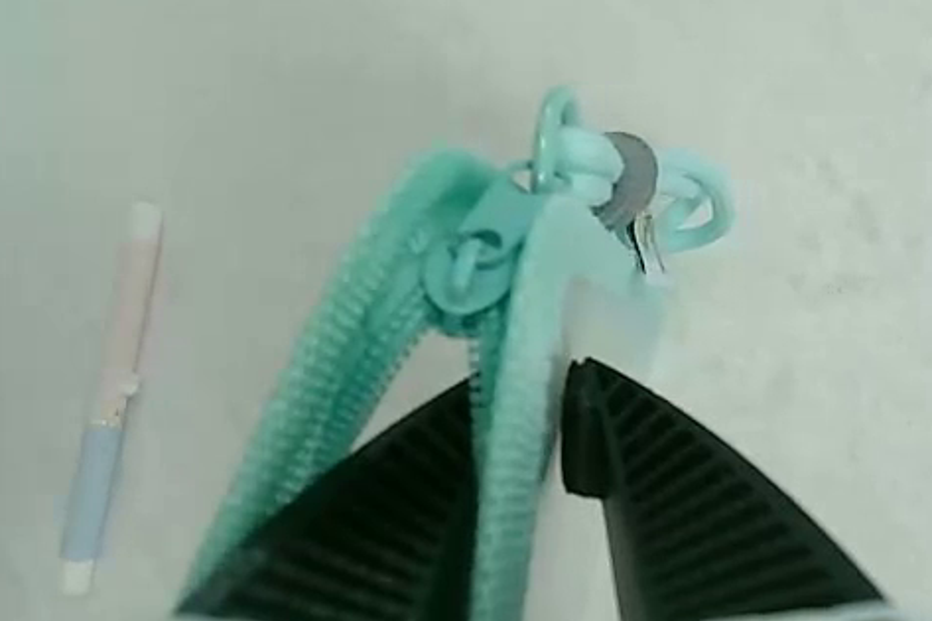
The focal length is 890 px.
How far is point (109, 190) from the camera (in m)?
0.317
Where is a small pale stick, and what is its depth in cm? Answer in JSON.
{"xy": [111, 397], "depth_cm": 31.3}
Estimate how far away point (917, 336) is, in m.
0.268
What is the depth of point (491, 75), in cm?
29.5
